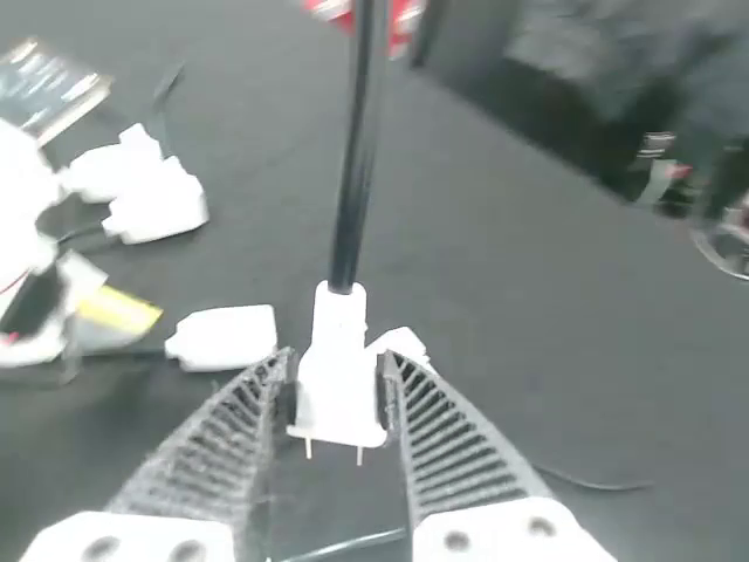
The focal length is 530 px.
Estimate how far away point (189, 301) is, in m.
0.33
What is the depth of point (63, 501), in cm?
25.8
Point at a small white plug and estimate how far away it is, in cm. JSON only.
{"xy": [217, 338], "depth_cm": 30.6}
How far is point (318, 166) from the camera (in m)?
0.41
